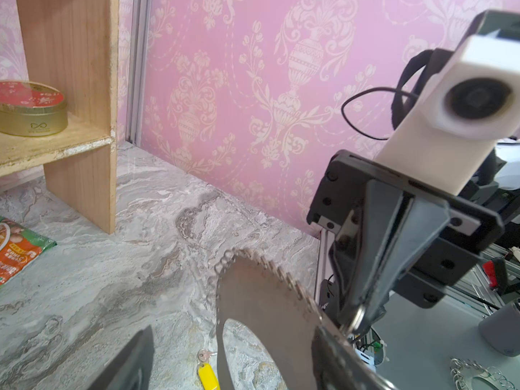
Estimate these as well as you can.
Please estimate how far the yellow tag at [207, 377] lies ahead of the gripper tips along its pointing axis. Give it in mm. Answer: 157
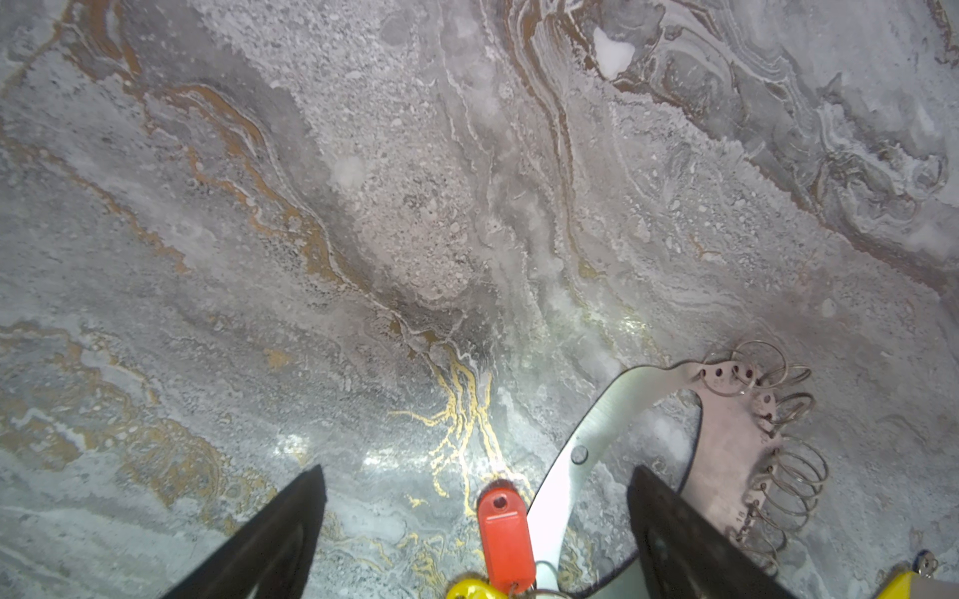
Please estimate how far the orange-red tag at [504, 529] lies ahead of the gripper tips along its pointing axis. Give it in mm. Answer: 31
